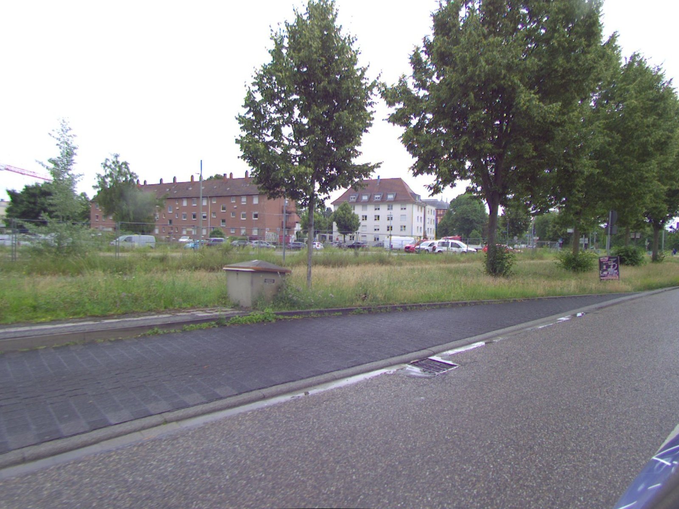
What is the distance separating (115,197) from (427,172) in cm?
5705

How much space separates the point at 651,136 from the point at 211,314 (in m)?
21.9

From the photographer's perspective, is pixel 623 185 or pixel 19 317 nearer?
pixel 19 317

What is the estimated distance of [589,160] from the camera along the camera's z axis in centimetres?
1983

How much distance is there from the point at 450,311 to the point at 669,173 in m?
29.4

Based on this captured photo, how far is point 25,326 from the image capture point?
6.02 metres

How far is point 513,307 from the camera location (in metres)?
10.3

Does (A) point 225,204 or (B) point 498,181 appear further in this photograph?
(A) point 225,204

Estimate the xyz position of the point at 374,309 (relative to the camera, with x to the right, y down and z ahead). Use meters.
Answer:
(0.76, 1.12, 9.09)

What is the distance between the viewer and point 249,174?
10239 millimetres

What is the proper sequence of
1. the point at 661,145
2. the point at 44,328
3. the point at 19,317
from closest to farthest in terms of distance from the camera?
the point at 44,328, the point at 19,317, the point at 661,145

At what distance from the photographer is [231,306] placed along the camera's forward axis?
8.36m

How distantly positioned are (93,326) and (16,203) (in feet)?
267

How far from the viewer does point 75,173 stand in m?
16.9

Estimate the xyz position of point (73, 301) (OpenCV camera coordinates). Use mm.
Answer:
(-4984, 850, 7748)

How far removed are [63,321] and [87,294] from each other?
1377mm

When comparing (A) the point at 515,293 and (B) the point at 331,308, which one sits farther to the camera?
(A) the point at 515,293

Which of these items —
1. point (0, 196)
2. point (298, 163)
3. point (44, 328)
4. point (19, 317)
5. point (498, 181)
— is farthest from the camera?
point (0, 196)

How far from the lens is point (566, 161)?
18.1 m

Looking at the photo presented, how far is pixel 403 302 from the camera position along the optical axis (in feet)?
32.2

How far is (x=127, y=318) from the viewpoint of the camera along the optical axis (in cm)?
691

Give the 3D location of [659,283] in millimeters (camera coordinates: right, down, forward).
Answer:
(12814, 1097, 17273)

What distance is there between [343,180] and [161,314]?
5.30m
